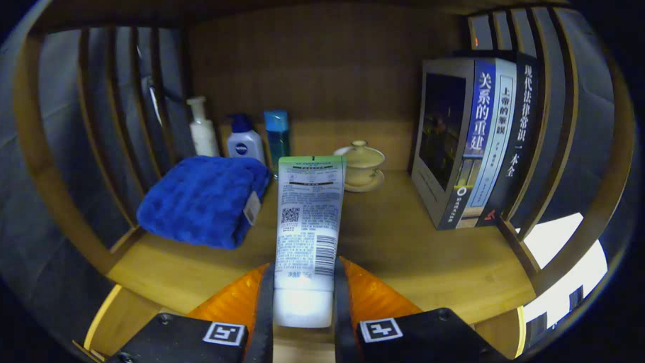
Which side of the photo is the white pump bottle @ (202, 129) on, left or right?
[A] left
[B] right
=> A
In the horizontal range covered by the white pump bottle @ (202, 129) and the white squeeze tube, is the white squeeze tube at the right or left end?
[A] left
[B] right
=> B
Considering only the white squeeze tube and the blue cap @ (240, 124), is the blue cap @ (240, 124) in the background or the foreground?
[A] the foreground
[B] the background
=> B
If the camera may only move in a straight line, which of the white squeeze tube or the blue bottle @ (277, 133) is the longer trip to bump?
[A] the white squeeze tube
[B] the blue bottle
=> B
